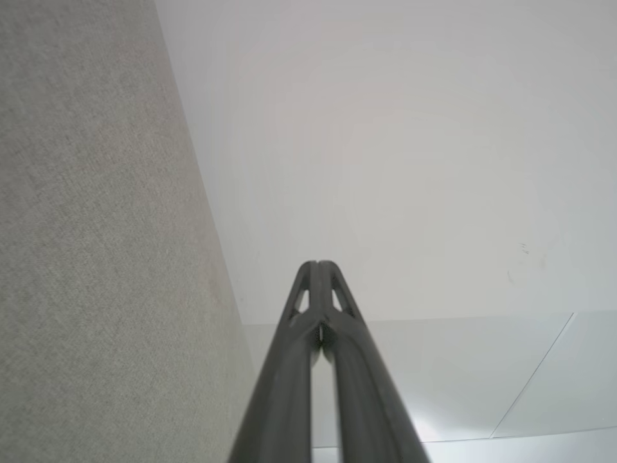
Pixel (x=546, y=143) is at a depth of 0.504 meters.
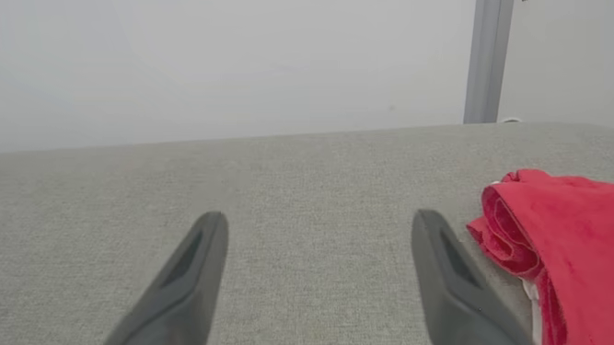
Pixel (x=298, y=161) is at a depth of 0.406 meters.
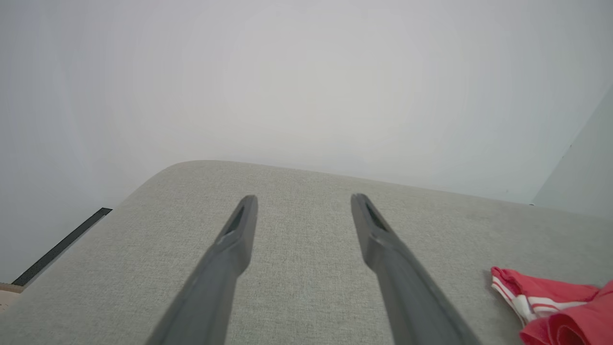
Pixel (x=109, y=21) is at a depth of 0.518 meters.
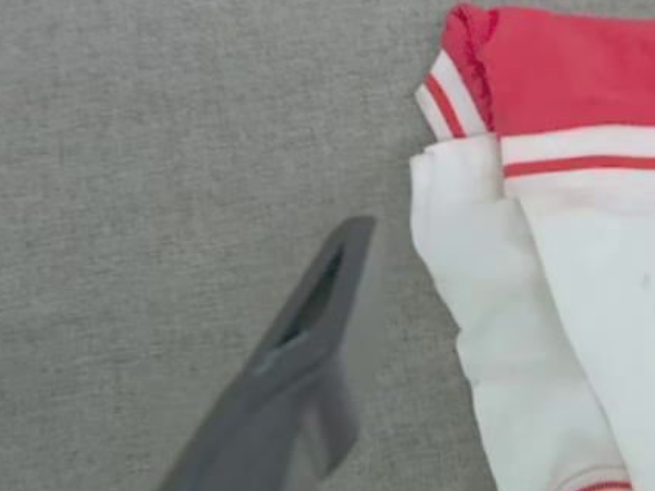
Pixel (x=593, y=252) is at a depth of 0.189 meters.
